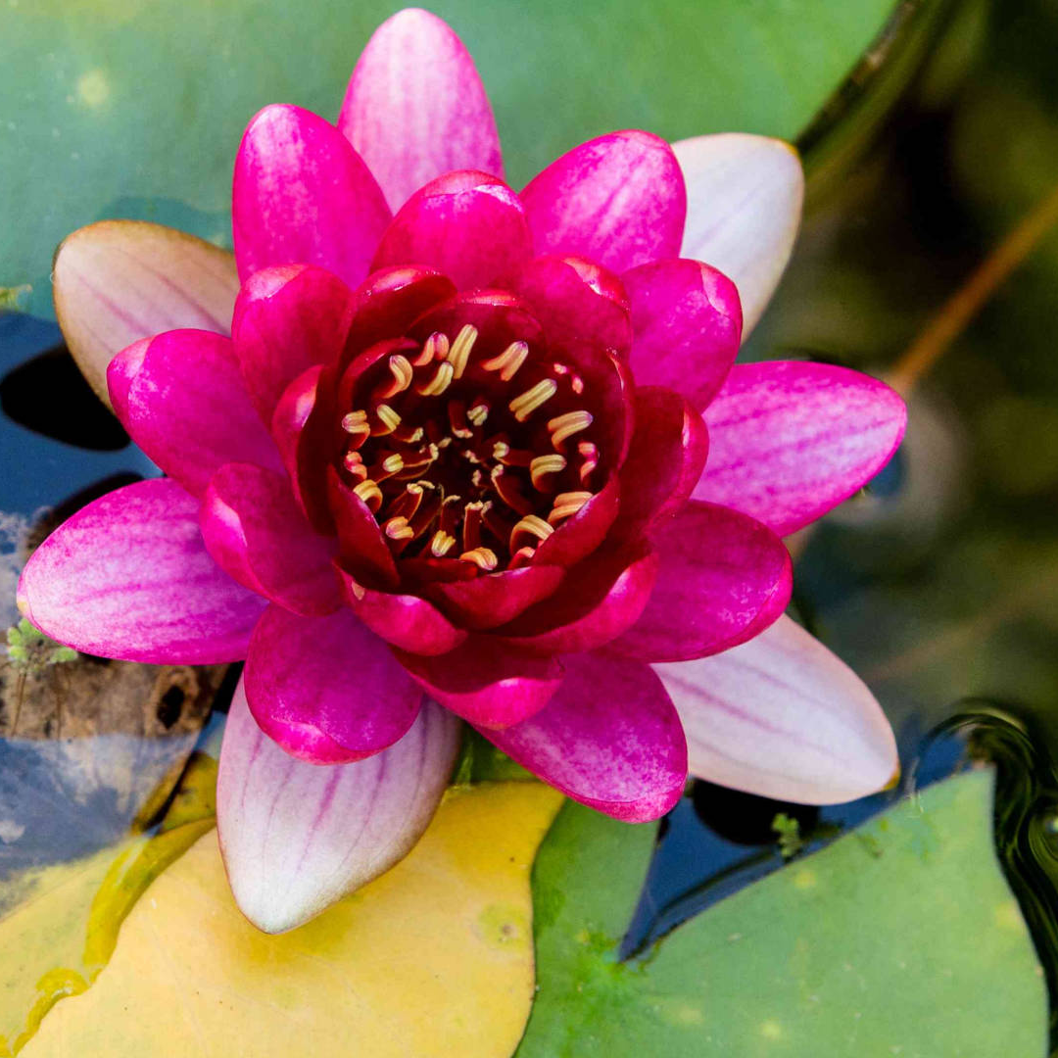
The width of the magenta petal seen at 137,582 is 2.0 centimetres.
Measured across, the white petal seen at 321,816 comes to 2.7 centimetres.
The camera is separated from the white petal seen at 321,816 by 15.0 centimetres.
